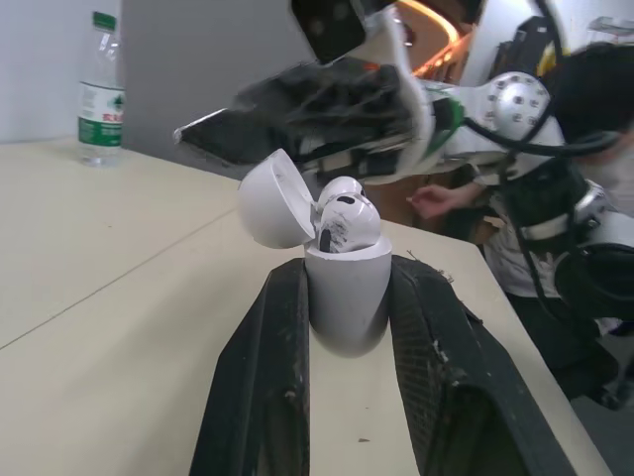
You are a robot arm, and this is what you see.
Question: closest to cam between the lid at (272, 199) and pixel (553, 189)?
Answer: Comparing how far the lid at (272, 199) and pixel (553, 189) are from the camera, the nearer is the lid at (272, 199).

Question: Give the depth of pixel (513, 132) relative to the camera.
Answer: Pixel (513, 132) appears at a camera distance of 260 millimetres.

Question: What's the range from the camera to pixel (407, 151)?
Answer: The distance between the camera and pixel (407, 151) comes out to 211 millimetres.

